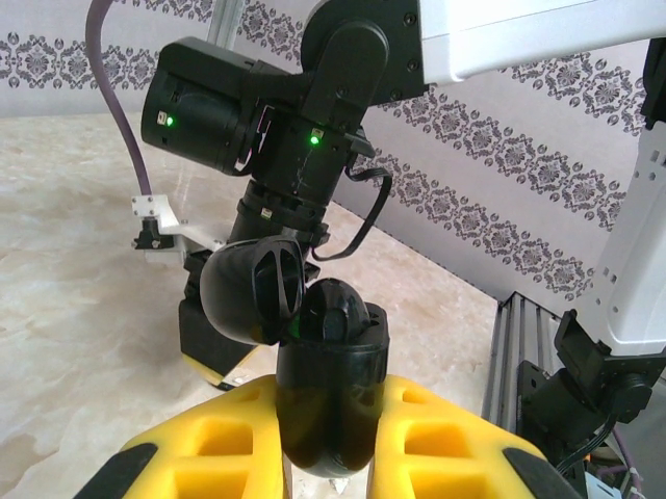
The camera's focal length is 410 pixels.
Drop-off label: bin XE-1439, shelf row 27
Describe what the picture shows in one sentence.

Yellow gripper fingers hold a glossy black object above a cream marbled surface, with a black and white robot arm behind it and patterned wallpaper in the background.

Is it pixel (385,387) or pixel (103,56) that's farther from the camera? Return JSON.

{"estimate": "pixel (103,56)"}

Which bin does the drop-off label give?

The label gives bin XE-1439.

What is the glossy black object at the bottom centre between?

Two yellow gripper fingers

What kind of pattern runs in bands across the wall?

The wall has bands of dark, ornate damask-style floral motifs on a pale background.

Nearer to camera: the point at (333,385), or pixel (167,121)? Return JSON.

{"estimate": "point at (333,385)"}

